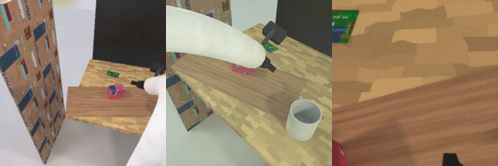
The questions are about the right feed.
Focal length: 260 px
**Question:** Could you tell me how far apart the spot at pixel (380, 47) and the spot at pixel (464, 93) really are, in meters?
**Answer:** 0.117 meters

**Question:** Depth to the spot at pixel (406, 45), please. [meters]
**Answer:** 0.302 meters

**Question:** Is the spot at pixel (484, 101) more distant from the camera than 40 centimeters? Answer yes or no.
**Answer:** no

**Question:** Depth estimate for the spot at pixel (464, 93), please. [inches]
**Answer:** 10.2 inches

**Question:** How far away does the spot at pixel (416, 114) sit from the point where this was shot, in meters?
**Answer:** 0.259 meters

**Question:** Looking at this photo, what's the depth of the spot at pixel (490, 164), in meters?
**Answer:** 0.224 meters

